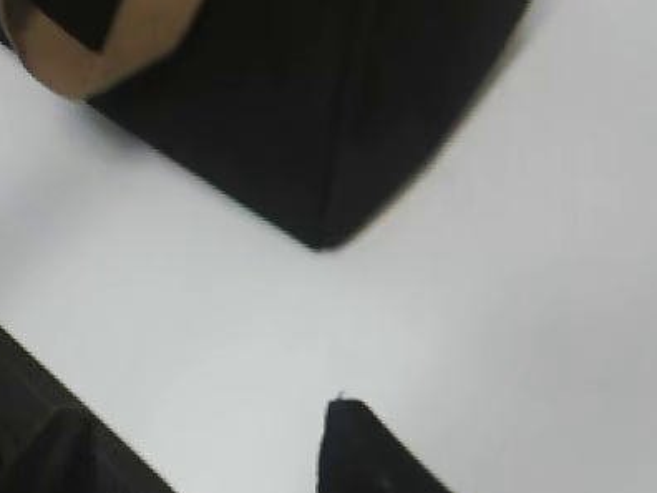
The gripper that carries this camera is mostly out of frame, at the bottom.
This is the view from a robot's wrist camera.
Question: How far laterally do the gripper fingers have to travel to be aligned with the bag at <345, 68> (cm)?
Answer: right: 5

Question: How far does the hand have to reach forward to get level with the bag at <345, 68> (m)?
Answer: 0.18

